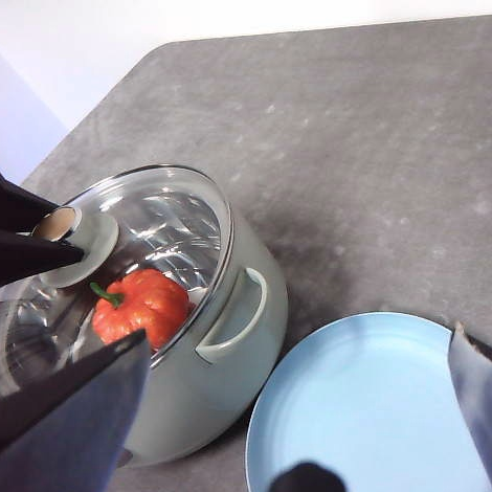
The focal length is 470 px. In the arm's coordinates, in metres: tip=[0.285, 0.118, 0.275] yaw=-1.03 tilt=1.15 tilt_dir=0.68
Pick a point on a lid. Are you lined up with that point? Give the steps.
Lid: pixel (170, 209)
Going straight down, the gripper lands: below the picture
Gap right in the picture ≈ -0.182 m
Gap up in the picture ≈ 0.280 m
Picture right, in the arm's axes = (cos(yaw), sin(yaw)) = (cos(-1.03), sin(-1.03)) = (0.515, -0.857)
Picture up, in the arm's axes = (-sin(yaw), cos(yaw)) = (0.857, 0.515)
Move = gap right × picture right + gap up × picture up = -0.182 × (0.515, -0.857) + 0.280 × (0.857, 0.515) = (0.146, 0.300) m
New position = tip + move = (0.285, 0.118) + (0.146, 0.300) = (0.431, 0.418) m
Distance to move = √(0.146² + 0.300²) = 0.334 m
Lined up (within 0.02 m)? 0.334 ≥ 0.02, so no
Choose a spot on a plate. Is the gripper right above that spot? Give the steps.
Plate: pixel (358, 403)
Going straight down, the gripper lands: below the picture
Gap right in the picture ≈ -0.028 m
Gap up in the picture ≈ 0.102 m
Picture right, in the arm's axes = (cos(yaw), sin(yaw)) = (cos(-1.03), sin(-1.03)) = (0.515, -0.857)
Picture up, in the arm's axes = (-sin(yaw), cos(yaw)) = (0.857, 0.515)
Move = gap right × picture right + gap up × picture up = -0.028 × (0.515, -0.857) + 0.102 × (0.857, 0.515) = (0.073, 0.077) m
New position = tip + move = (0.285, 0.118) + (0.073, 0.077) = (0.358, 0.195) m
Distance to move = √(0.073² + 0.077²) = 0.106 m
Lined up (within 0.02 m)? 0.106 ≥ 0.02, so no
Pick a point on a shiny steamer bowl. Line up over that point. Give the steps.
Shiny steamer bowl: pixel (179, 227)
Going straight down, the gripper lands: below the picture
Gap right in the picture ≈ -0.183 m
Gap up in the picture ≈ 0.277 m
Picture right, in the arm's axes = (cos(yaw), sin(yaw)) = (cos(-1.03), sin(-1.03)) = (0.515, -0.857)
Picture up, in the arm's axes = (-sin(yaw), cos(yaw)) = (0.857, 0.515)
Move = gap right × picture right + gap up × picture up = -0.183 × (0.515, -0.857) + 0.277 × (0.857, 0.515) = (0.143, 0.299) m
New position = tip + move = (0.285, 0.118) + (0.143, 0.299) = (0.428, 0.417) m
Distance to move = √(0.143² + 0.299²) = 0.331 m
Lined up already (within 0.02 m)? 0.331 ≥ 0.02, so no
